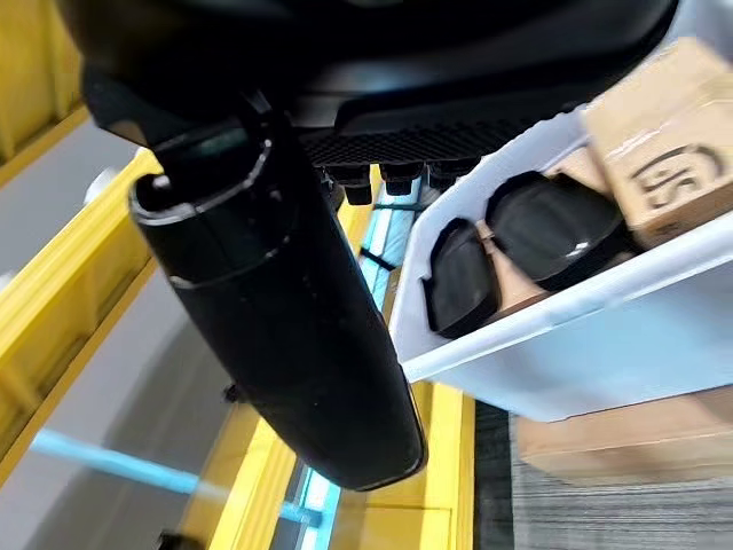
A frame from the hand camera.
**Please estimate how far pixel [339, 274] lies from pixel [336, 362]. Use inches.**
Roughly 0.7in in a straight line.

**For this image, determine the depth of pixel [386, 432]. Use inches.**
I'd estimate 3.1in.

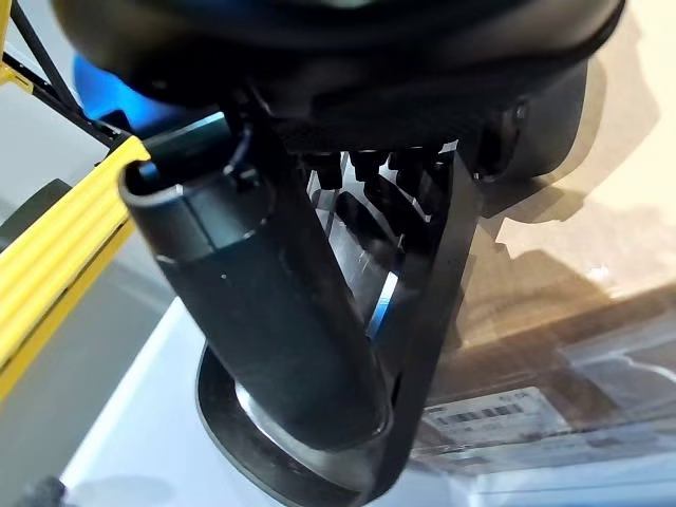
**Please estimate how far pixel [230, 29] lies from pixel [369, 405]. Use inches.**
Roughly 3.0in in a straight line.

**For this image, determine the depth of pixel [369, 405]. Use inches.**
I'd estimate 3.0in.

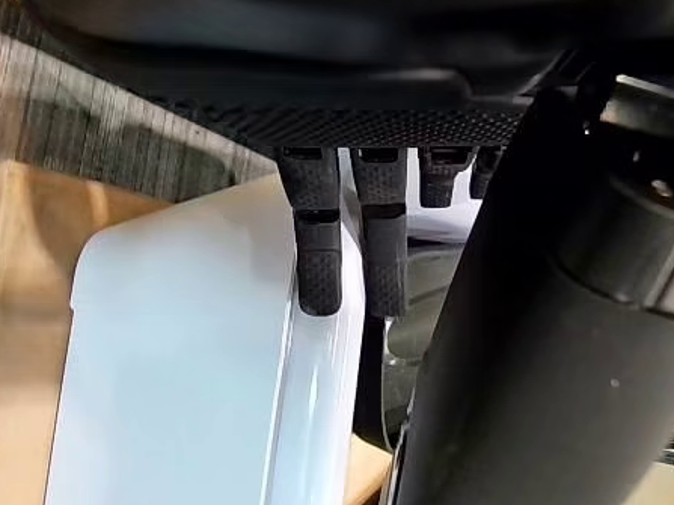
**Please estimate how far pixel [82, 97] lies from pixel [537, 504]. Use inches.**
Roughly 23.8in in a straight line.

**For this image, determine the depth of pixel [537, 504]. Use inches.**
I'd estimate 2.6in.

